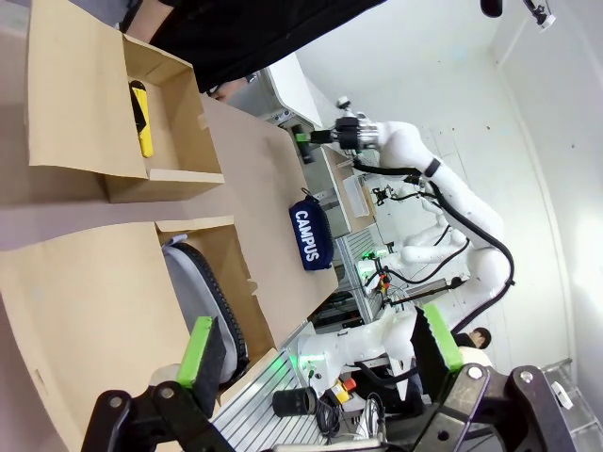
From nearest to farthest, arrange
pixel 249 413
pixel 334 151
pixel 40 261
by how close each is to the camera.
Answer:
pixel 40 261 → pixel 249 413 → pixel 334 151

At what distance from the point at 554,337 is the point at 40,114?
3956 millimetres

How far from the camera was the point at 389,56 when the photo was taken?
281.5 cm

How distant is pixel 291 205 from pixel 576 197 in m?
2.687

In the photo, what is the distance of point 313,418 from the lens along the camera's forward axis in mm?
1009

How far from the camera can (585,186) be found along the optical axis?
2.091m

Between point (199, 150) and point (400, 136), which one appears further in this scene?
point (400, 136)

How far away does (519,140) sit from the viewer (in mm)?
2785

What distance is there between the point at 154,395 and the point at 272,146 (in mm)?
1009

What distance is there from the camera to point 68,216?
35.4cm

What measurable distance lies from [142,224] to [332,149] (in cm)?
188.5

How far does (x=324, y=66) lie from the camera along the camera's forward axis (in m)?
2.844

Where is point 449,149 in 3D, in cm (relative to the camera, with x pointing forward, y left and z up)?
(307.3, -145.3, 80.1)

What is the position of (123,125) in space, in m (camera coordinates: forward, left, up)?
(0.362, 0.215, 0.127)

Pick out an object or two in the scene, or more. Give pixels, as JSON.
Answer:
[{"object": "knife", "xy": [142, 121]}]

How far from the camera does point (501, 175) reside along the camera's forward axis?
2.885 m

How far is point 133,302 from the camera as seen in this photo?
325mm

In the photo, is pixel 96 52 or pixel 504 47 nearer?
pixel 96 52
